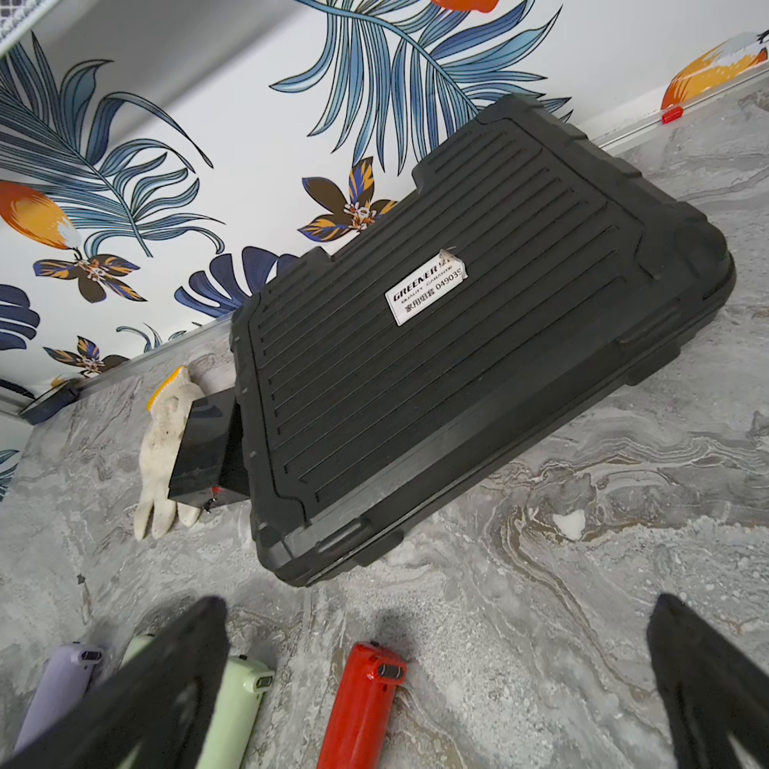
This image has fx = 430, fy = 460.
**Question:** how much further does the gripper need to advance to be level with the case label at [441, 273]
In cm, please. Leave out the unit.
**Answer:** 27.2

